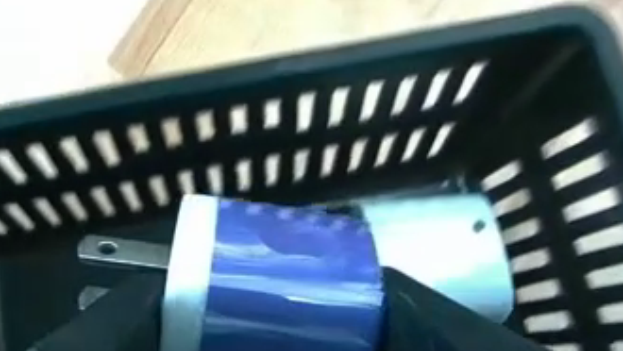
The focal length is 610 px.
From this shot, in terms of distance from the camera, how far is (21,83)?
0.531ft

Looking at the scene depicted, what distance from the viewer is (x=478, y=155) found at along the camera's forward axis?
0.157 m

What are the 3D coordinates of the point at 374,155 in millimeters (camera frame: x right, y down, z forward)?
(14, -5, 151)

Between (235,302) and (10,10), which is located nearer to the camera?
(235,302)

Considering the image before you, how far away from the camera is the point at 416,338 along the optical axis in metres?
0.088

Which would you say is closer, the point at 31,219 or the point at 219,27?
the point at 31,219

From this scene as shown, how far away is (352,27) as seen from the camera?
0.580 ft

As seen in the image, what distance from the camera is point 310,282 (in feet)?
0.315

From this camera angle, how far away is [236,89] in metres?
0.114

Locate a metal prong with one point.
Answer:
(127, 251)

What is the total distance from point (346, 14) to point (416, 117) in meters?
0.051

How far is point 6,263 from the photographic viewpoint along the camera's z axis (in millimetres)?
146

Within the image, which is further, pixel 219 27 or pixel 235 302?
pixel 219 27

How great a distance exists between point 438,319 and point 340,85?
52mm

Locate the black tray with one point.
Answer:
[168, 125]

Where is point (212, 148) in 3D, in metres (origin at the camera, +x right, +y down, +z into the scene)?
(-0.022, -0.006, 0.131)

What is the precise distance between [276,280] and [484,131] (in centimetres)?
7.6

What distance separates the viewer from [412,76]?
0.126 meters

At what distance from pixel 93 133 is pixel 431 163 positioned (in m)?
0.086
